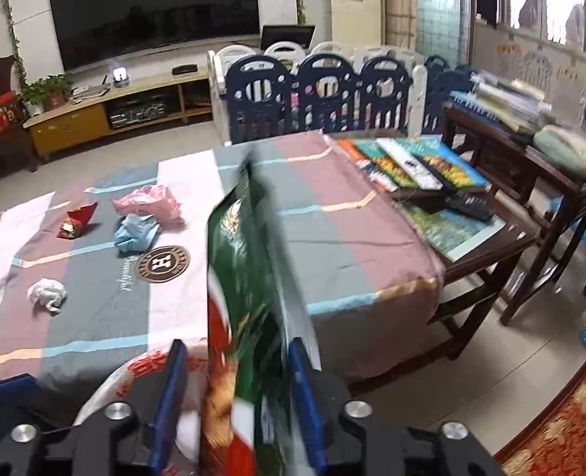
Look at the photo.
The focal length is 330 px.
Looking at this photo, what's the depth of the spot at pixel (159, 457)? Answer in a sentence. It's 0.06 m away.
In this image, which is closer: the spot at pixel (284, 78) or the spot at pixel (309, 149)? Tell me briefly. The spot at pixel (309, 149), by the look of it.
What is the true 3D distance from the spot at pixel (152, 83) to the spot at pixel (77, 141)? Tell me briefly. Close to 0.71 m.
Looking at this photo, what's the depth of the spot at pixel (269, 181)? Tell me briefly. 0.63 m.
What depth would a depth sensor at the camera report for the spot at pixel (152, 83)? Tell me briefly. Approximately 2.08 m.
